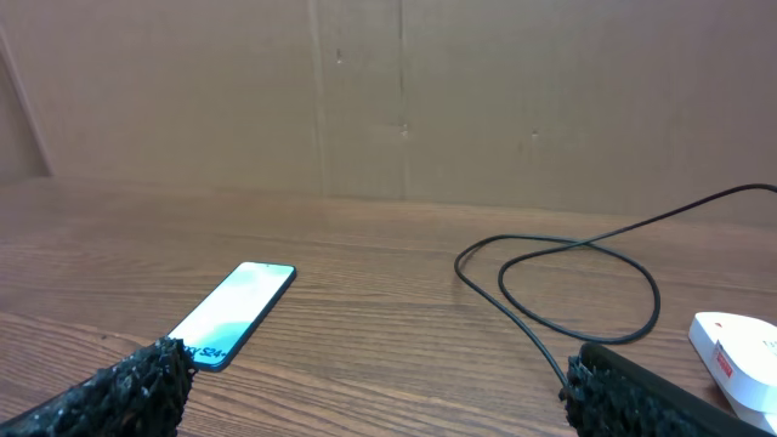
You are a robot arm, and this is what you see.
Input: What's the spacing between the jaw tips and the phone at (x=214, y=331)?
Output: Distance is 32.8 cm.
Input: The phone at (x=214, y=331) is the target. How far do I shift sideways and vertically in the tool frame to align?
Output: It's 16.3 cm left and 18.2 cm down in the gripper's frame.
